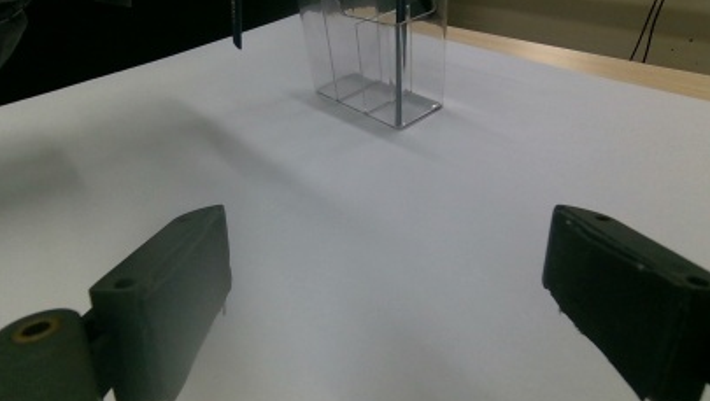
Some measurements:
Operator: Could you tell me how far apart the spot at pixel (241, 151) and the spot at pixel (351, 261) really are?
A) 9.9 cm B) 16.1 cm C) 6.0 cm D) 3.7 cm
Robot: B)
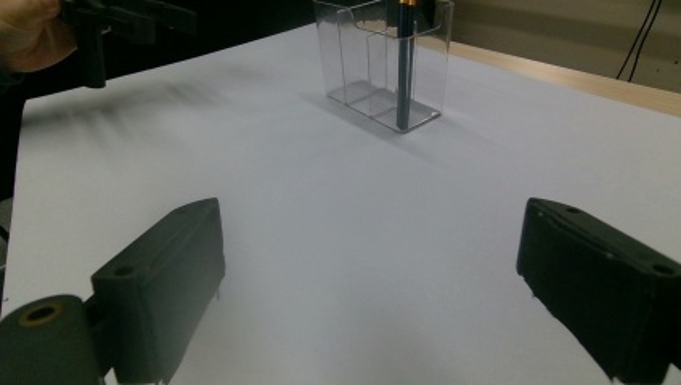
Operator: Could you tell me how far apart the spot at pixel (37, 255) and the spot at pixel (20, 209) really are?
A) 20.3 cm B) 12.5 cm C) 7.7 cm
Robot: C)
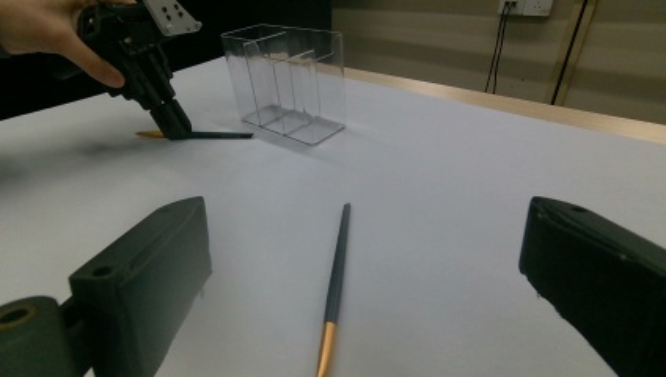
Operator: Could you tell me how far apart the spot at pixel (366, 190) and the spot at pixel (633, 76) really are?
A) 226.5 cm B) 141.5 cm
Robot: B)
